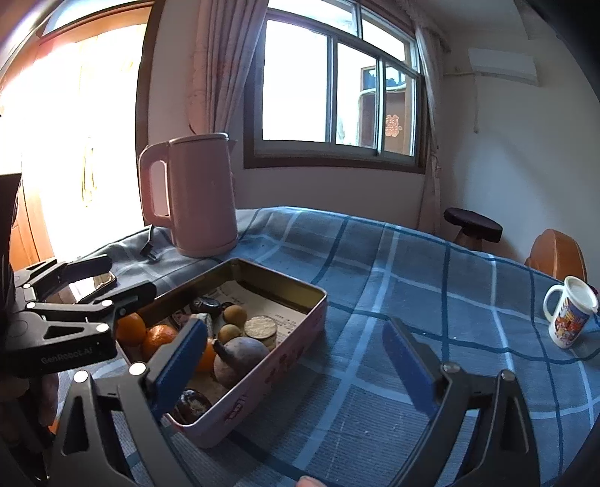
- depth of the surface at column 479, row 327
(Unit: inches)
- Roughly 9.2 in.
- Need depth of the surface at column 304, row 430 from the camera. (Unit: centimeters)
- Roughly 14.4 cm.
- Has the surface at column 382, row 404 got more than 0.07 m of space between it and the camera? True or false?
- True.
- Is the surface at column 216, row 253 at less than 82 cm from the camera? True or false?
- True.
